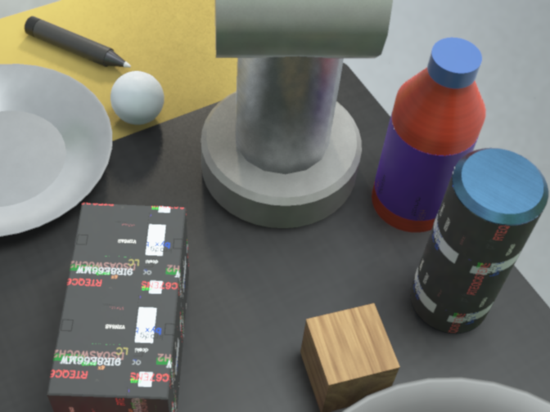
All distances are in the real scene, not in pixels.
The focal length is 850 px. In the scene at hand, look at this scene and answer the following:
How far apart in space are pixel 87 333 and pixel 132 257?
2.07 inches

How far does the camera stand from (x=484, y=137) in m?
1.77

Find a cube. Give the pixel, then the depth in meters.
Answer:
(347, 356), 0.495 meters

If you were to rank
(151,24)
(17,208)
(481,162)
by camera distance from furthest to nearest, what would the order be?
(151,24)
(17,208)
(481,162)

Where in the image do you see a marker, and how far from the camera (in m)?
(73, 42), 0.676 m

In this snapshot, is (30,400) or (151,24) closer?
(30,400)

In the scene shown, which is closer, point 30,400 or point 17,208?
point 30,400

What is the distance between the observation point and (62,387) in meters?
0.44

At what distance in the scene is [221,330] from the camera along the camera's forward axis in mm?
549

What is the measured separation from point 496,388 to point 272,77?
231mm

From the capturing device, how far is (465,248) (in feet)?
1.57

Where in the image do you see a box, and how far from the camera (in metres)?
(123, 311), 0.466 metres

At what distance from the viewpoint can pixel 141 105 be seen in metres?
0.62

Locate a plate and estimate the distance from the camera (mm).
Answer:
[2,150], 621 mm

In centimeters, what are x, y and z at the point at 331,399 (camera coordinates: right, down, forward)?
(3.4, 11.5, 50.4)

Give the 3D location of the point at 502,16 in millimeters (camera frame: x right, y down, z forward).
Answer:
(535, -446, 1997)

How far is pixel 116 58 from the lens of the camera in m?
0.67

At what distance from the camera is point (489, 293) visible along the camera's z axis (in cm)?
51.4

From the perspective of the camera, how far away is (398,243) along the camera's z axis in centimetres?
59.7

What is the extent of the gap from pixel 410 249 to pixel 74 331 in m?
0.25

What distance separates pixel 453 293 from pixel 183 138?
242 mm
